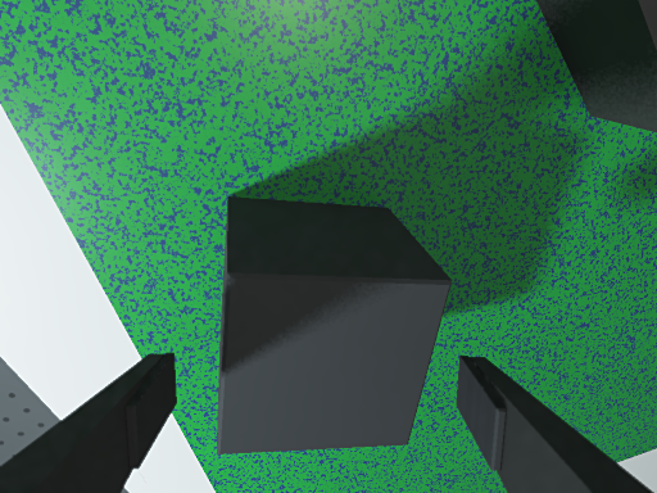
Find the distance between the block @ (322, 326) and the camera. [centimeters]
~12.0cm.
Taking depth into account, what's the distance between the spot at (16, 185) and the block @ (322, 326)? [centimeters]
~10.6cm.
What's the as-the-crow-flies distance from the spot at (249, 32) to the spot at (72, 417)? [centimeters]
~11.1cm.
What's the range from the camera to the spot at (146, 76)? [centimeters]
~14.0cm.
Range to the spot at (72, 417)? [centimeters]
~8.5cm.
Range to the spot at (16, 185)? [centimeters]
~14.7cm.
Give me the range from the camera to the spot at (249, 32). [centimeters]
~14.0cm.
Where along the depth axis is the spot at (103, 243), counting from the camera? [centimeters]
~15.8cm.
